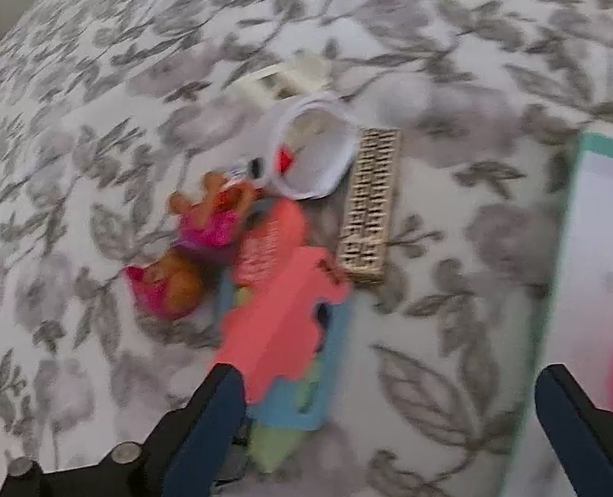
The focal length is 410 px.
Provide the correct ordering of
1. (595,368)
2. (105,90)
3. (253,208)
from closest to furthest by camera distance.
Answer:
(595,368) → (253,208) → (105,90)

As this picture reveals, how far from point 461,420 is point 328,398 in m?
0.061

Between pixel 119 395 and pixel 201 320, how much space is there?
71 mm

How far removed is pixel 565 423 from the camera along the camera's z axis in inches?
3.08

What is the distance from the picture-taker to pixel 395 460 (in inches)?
6.42

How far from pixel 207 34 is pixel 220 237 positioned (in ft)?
0.731

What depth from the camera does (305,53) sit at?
0.223m

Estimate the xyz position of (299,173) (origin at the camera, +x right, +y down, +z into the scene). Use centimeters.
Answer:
(-0.4, -3.9, 21.2)

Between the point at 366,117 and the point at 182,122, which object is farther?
the point at 182,122

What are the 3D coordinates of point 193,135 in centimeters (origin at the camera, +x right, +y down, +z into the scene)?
(-7.8, -7.5, 26.4)

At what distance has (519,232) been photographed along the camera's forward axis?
0.603ft

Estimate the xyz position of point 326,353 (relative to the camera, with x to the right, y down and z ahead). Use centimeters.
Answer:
(0.8, 4.6, 17.5)

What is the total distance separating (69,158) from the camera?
29.8 cm

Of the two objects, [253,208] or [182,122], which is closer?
[253,208]

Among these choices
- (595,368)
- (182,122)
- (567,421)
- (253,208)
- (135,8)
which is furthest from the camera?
(135,8)

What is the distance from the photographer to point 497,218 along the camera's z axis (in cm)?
18.9

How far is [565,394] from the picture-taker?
8.0 centimetres

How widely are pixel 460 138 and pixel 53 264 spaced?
11.31 inches

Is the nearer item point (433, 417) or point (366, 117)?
point (433, 417)

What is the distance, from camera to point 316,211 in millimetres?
217

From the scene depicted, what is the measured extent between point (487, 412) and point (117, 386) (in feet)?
0.655

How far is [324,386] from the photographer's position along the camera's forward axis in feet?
0.569

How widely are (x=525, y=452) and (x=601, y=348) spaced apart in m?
0.061
